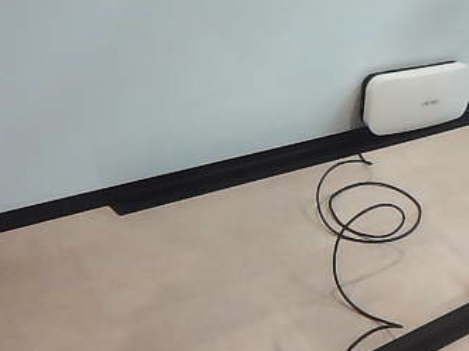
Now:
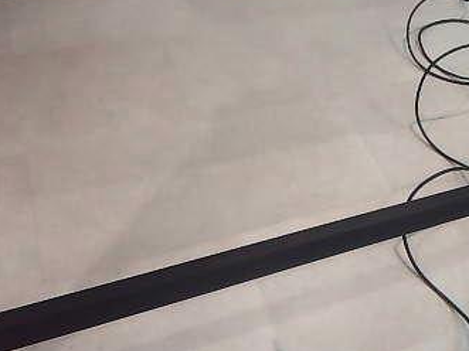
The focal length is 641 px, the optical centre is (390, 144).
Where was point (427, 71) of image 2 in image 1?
[340, 235]
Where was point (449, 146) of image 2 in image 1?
[372, 305]
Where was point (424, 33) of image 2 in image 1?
[334, 200]
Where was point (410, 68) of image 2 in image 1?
[324, 236]
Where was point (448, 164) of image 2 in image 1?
[373, 324]
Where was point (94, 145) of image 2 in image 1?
out of view
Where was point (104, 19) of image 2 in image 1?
[11, 240]
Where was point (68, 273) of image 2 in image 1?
out of view
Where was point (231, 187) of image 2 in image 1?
out of view
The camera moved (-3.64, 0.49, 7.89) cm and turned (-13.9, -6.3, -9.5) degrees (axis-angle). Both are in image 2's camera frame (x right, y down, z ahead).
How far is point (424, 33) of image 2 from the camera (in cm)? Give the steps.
Match in image 1: (334, 200)
Lens distortion: small
With the camera's turn undone = (334, 200) rotated by (13.9, 6.3, 9.5) degrees = (409, 40)
Disparity in x = 409 − 424 = -15 px
Pixels from centre = 409 − 390 = 19 px
Depth = (focal length × move right − pixels from centre × move ahead) / disparity = (641 × (-3.64) − 19 × 7.89) / (-15) = (-2333.24 − 149.91) / (-15) = -2483.15 / (-15) = 165.5 cm
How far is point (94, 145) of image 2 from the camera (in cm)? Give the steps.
Match in image 1: out of view, so can't triangulate
Estimated depth ≈ 122.0 cm
